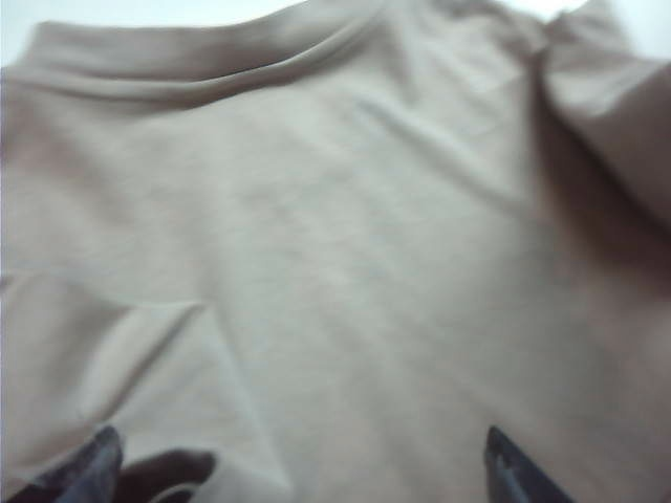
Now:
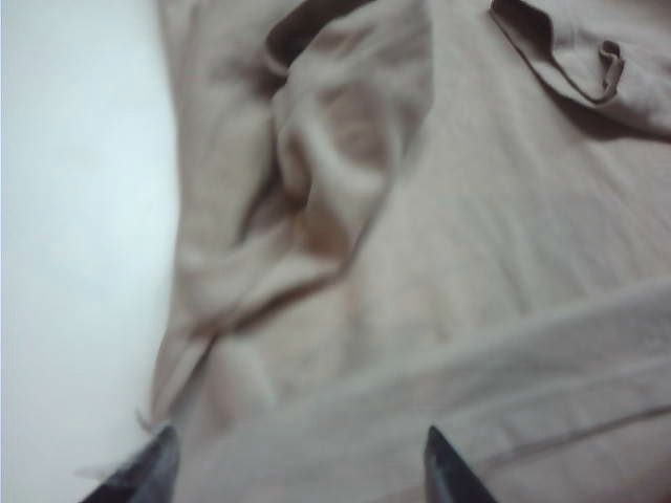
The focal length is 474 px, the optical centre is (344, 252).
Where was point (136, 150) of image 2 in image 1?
out of view
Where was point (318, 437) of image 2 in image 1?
out of view
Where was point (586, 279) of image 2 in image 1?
out of view
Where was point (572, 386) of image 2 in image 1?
out of view
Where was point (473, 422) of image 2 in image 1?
out of view
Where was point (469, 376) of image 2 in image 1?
out of view
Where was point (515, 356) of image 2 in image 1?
out of view
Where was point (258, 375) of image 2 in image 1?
out of view
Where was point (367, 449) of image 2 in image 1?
out of view
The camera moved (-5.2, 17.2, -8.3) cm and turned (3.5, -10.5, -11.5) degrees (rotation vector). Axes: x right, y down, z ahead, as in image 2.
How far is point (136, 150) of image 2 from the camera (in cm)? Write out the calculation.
Same point in image 1: out of view, so can't triangulate
Depth by eye ≈ 22.6 cm
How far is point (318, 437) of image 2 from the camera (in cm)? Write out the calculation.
Same point in image 1: out of view, so can't triangulate
Depth by eye ≈ 19.0 cm
